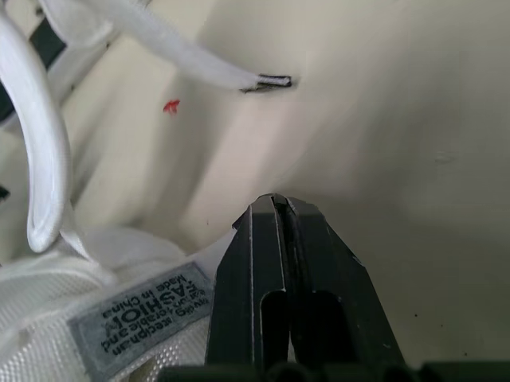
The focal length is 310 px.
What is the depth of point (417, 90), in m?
0.096
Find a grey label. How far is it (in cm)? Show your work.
Position in the image: (140, 314)
Endpoints: (80, 354), (209, 279)
Size in the image = sqrt((209 - 80)**2 + (354 - 279)**2) = 149 px
Actual size ~ 3.6 cm
Distance = focal length * actual size / size in the image = 310 * 3.6 / 149 = 7.5 cm
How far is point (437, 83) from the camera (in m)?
0.094
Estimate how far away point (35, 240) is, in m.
0.090
